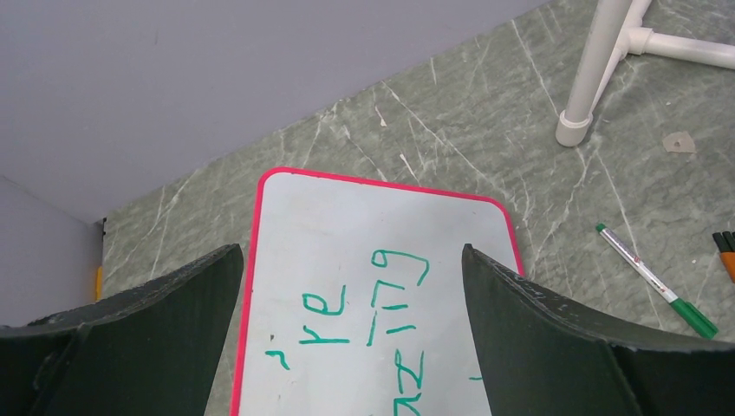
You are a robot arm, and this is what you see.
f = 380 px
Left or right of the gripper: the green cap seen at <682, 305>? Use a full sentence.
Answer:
From the hand's current position, the green cap seen at <682, 305> is to the right.
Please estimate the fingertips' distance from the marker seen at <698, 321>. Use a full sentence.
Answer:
The marker seen at <698, 321> sits 15.5 inches from the gripper's fingertips.
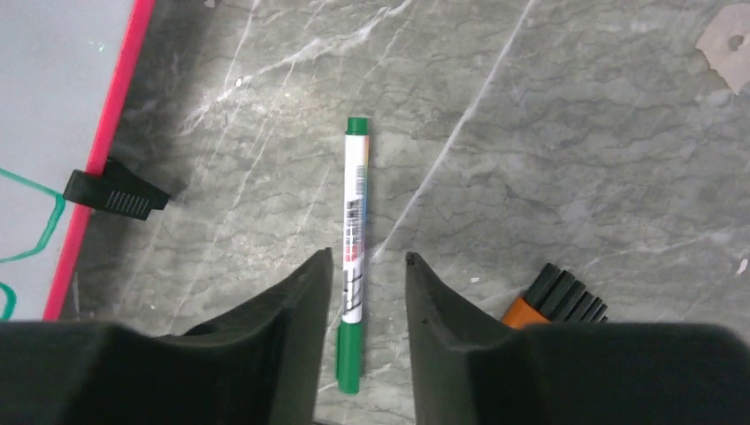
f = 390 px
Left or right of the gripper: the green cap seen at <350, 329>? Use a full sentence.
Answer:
From the hand's current position, the green cap seen at <350, 329> is to the left.
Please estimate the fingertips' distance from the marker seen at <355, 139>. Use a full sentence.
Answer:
The marker seen at <355, 139> sits 2.3 inches from the gripper's fingertips.
